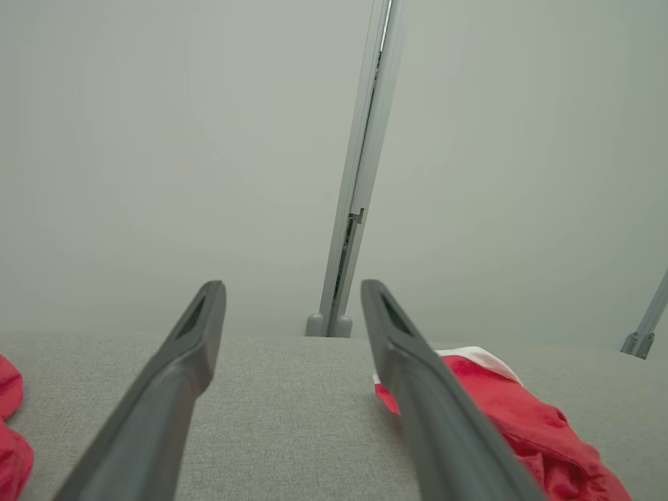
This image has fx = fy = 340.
The spot at pixel (x=45, y=284) is at a depth of 0.632 m.
The camera's distance to the spot at pixel (x=80, y=326) comes out to 0.671 m.
Of the spot at pixel (x=170, y=417) and the spot at pixel (x=248, y=449), the shallower in depth is the spot at pixel (x=170, y=417).
The photo places the spot at pixel (x=251, y=376) at a depth of 0.352 m.
The spot at pixel (x=80, y=326) and the spot at pixel (x=170, y=417) sit about 0.809 m from each other.
The spot at pixel (x=28, y=376) is at a depth of 0.289 m.
The z-distance from the camera to the spot at pixel (x=496, y=260) is 0.888 m.
